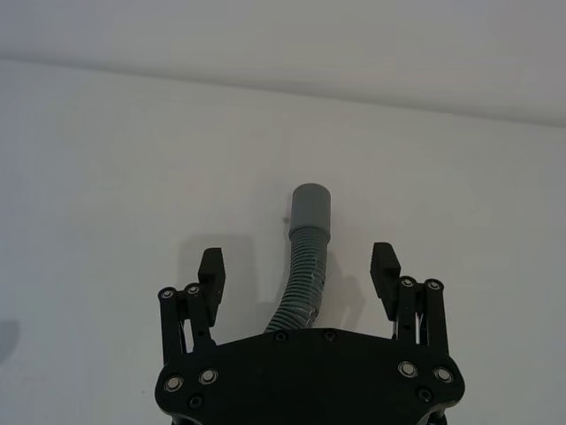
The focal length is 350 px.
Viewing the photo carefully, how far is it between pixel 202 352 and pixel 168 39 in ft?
1.066

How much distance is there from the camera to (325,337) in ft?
0.372

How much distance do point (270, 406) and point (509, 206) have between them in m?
0.238

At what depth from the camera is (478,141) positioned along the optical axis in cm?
30.2

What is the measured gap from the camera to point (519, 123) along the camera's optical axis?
31.5 centimetres

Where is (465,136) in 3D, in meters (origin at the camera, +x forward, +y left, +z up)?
(0.307, -0.161, 0.067)

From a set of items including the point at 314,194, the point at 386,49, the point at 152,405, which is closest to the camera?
the point at 152,405

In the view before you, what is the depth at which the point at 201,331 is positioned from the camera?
0.428ft

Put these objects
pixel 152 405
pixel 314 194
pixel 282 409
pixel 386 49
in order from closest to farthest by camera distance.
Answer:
pixel 282 409, pixel 152 405, pixel 314 194, pixel 386 49

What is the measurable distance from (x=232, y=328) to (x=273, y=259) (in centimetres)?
5.3

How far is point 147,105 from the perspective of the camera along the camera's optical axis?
337 millimetres

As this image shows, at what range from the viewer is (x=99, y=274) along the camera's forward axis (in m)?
0.232

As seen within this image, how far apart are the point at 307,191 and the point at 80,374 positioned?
17.2 cm

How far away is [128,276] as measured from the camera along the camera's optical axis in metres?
0.232

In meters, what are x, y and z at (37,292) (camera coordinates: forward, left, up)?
(0.221, 0.159, -0.052)

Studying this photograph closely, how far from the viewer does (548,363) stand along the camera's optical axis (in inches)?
7.25

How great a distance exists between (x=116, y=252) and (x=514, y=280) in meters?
0.262

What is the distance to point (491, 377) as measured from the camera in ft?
0.587

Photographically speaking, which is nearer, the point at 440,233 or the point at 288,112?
the point at 440,233

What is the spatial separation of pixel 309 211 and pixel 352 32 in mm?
171

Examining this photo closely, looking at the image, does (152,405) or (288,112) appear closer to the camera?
(152,405)

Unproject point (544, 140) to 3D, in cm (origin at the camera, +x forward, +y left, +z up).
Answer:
(29.9, -22.6, 6.2)

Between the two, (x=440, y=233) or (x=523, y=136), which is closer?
(x=440, y=233)
